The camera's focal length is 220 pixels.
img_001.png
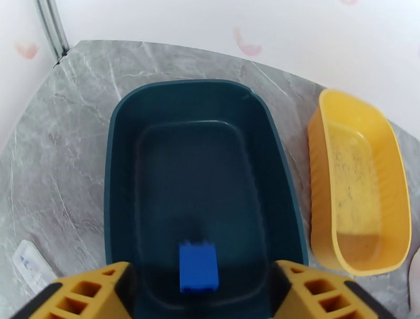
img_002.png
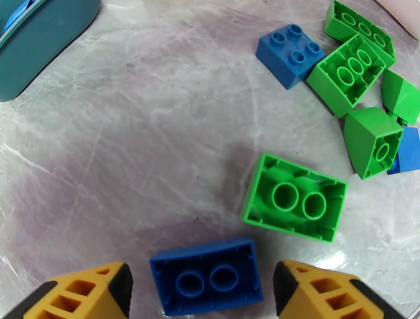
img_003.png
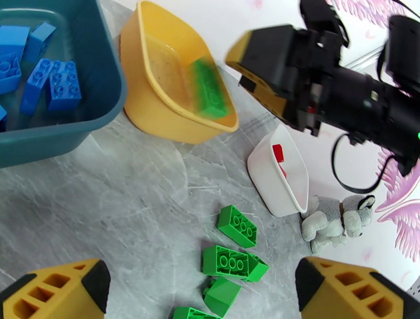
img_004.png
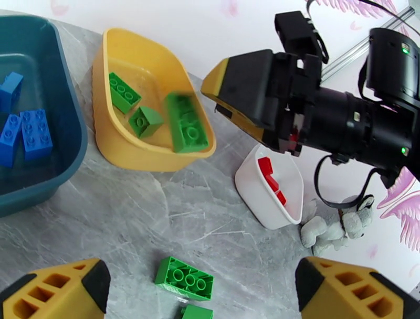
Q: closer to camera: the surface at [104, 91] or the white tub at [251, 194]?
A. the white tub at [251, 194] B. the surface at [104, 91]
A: B.
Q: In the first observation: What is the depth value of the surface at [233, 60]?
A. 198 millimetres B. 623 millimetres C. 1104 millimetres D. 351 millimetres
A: D.
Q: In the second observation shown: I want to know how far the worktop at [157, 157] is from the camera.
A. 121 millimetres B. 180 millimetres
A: A.
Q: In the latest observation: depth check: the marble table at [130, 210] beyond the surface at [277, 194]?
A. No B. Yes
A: A.
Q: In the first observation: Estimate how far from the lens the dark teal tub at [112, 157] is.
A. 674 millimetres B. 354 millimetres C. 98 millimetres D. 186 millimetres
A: D.
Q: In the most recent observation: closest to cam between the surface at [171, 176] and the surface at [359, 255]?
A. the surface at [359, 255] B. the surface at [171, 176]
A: B.
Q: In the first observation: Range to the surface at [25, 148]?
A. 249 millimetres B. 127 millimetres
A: A.
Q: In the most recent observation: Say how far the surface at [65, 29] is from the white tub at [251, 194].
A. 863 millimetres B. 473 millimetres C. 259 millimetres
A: B.
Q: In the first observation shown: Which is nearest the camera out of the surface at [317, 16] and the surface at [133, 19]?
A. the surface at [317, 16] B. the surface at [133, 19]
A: A.
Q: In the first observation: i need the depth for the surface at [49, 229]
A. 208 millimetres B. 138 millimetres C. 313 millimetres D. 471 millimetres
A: A.
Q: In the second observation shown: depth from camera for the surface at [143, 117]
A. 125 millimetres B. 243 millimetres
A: A.
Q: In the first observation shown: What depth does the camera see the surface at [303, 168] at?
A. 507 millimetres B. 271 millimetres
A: B.
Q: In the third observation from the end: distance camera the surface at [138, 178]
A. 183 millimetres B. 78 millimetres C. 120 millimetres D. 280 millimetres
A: C.
